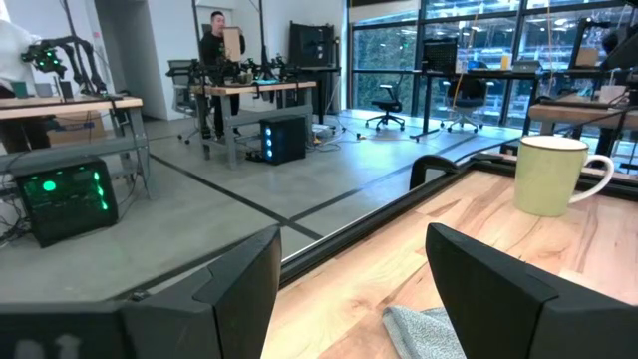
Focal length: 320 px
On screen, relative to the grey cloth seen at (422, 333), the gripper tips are higher.
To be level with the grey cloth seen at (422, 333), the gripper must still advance 0.123 meters.
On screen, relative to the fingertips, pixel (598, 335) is lower.
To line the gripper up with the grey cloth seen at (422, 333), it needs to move 0.077 meters to the right.
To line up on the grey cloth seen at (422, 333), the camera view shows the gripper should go down.
